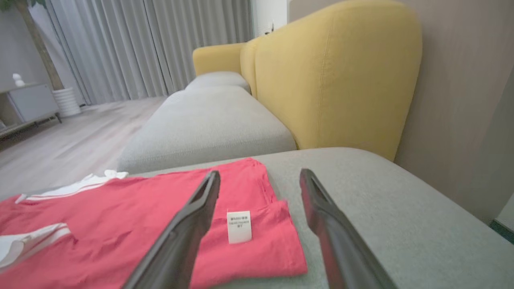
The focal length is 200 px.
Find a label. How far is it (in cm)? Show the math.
Location: (239, 226)
Endpoints: (238, 211), (240, 243)
Apparent size = √((240 − 238)² + (243 − 211)²) = 32 px
Actual size ≈ 3.4 cm
Depth = focal length × actual size / apparent size = 200 × 3.4 / 32 = 21.2 cm
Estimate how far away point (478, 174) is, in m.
0.437
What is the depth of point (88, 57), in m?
2.946
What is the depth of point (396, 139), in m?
0.599
